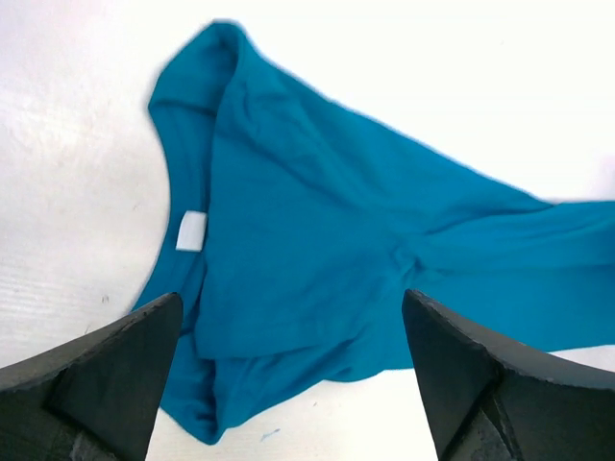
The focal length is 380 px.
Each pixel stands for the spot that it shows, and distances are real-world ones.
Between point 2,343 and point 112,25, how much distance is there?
0.20 meters

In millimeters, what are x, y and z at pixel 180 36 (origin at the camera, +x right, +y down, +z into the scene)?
(-88, -131, 245)

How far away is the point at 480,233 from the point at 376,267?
0.14 metres

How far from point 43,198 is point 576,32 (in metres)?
0.57

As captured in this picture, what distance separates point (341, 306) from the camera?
0.31 meters

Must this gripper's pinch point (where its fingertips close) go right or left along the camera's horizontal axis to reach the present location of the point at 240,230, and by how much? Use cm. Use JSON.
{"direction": "left", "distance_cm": 4.4}

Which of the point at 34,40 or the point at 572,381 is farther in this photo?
the point at 34,40

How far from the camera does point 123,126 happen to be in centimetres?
23.3

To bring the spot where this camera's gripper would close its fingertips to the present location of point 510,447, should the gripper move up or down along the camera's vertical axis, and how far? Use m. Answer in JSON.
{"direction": "down", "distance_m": 0.017}

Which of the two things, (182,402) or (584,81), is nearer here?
(182,402)

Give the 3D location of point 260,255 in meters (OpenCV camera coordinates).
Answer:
(-0.039, 0.016, 0.276)

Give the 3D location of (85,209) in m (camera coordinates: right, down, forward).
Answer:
(-0.140, -0.015, 0.227)

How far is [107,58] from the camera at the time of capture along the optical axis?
0.23 metres

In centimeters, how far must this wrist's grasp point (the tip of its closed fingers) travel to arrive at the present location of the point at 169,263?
13.3

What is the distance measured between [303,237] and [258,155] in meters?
0.07

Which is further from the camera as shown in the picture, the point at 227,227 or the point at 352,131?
the point at 352,131

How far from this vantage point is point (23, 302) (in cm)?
21.5

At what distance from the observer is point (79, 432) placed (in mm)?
80

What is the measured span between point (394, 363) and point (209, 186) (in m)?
0.23

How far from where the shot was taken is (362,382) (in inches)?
13.06

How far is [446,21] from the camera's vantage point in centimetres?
35.1

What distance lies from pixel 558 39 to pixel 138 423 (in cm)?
54.6

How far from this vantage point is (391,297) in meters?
0.33

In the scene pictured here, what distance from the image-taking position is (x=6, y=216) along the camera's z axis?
0.686ft

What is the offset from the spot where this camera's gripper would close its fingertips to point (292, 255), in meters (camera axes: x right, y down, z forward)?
(-0.008, -0.007, 0.139)

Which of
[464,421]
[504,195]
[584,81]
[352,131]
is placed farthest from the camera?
[584,81]

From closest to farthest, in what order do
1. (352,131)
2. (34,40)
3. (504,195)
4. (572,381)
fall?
(572,381) → (34,40) → (352,131) → (504,195)
